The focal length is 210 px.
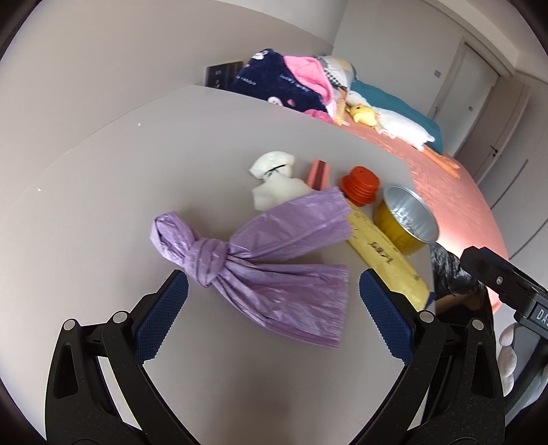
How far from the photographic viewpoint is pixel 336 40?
1853 mm

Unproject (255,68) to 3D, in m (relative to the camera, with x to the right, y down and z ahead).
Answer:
(-0.052, -0.391, 0.449)

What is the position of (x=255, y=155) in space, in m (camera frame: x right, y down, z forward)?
(-0.023, -0.073, 0.240)

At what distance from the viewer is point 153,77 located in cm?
27.0

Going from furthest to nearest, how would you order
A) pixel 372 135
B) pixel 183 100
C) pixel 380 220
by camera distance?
pixel 372 135 > pixel 183 100 > pixel 380 220

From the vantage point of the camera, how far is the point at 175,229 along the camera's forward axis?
128 millimetres

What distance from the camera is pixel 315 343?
121mm

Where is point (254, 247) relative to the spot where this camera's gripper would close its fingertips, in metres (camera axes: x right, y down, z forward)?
(-0.013, -0.016, 0.003)

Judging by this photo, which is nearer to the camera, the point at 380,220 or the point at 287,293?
the point at 287,293

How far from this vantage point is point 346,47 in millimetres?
1886

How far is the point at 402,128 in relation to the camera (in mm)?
1231

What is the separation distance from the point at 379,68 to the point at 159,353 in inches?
120.22

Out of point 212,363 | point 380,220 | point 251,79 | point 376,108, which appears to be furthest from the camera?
point 376,108

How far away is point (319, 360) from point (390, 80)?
3.041m

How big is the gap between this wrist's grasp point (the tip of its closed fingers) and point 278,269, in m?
0.004

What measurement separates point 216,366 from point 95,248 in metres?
0.130

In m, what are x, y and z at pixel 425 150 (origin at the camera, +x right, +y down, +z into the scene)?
(1.162, -0.526, 1.273)

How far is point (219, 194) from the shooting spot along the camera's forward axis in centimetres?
18.9

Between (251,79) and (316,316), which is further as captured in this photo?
(251,79)

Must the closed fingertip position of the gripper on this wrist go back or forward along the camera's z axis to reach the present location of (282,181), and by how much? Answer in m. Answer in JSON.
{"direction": "forward", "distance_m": 0.049}

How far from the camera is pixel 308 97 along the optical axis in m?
0.468

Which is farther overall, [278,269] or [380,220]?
[380,220]

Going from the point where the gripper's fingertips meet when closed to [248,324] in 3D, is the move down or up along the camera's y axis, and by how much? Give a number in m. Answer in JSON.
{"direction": "down", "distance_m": 0.033}

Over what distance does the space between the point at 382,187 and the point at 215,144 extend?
0.742ft

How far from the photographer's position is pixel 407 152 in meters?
1.165

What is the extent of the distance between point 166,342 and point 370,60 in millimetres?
3022

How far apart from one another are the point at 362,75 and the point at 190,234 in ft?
9.644
